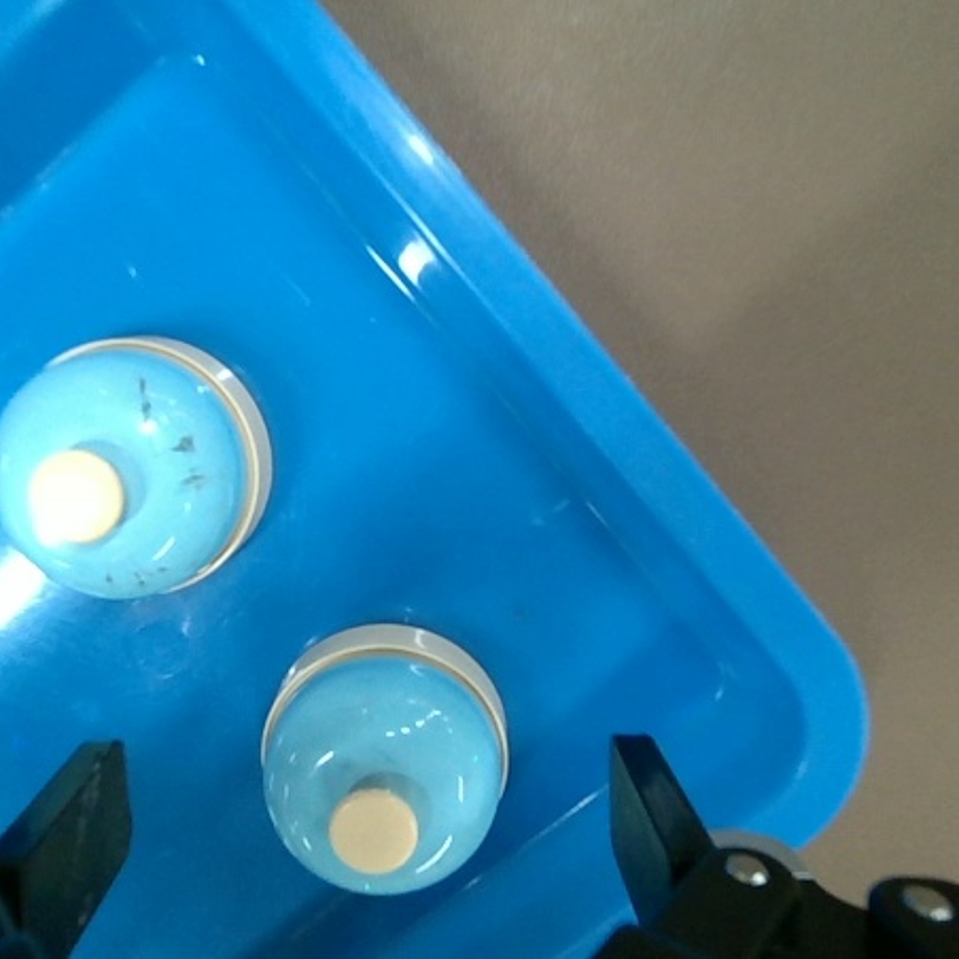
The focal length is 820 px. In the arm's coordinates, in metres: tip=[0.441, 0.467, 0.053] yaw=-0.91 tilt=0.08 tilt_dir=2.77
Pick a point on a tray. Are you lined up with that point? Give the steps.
Tray: pixel (136, 141)
Going straight down, the gripper lands at: (380, 705)
Gap right in the image ~ -0.060 m
Gap up in the image ~ 0.129 m
Image right, in the arm's axes = (cos(yaw), sin(yaw)) = (cos(-0.91), sin(-0.91)) = (0.614, -0.790)
Image up, in the arm's axes = (-sin(yaw), cos(yaw)) = (0.790, 0.614)
Move = gap right * image right + gap up * image up = -0.060 * (0.614, -0.790) + 0.129 * (0.790, 0.614) = (0.065, 0.127) m
New position = tip + move = (0.441, 0.467) + (0.065, 0.127) = (0.506, 0.594) m
Length of the move = sqrt(0.065**2 + 0.127**2) = 0.143 m
Lined up (within 0.02 m)? 0.143 >= 0.02, so no
